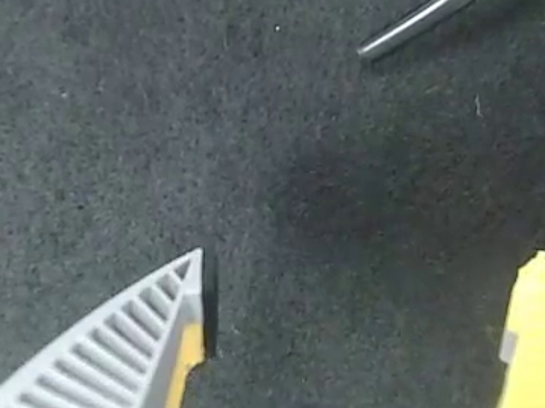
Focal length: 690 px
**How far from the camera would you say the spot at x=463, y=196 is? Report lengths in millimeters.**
approx. 152mm

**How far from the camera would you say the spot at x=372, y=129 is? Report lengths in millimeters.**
approx. 149mm

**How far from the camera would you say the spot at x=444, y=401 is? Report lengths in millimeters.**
approx. 164mm

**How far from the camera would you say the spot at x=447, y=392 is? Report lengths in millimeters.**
approx. 163mm

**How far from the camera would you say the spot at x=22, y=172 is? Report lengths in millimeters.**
approx. 150mm

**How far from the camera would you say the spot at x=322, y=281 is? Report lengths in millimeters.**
approx. 157mm

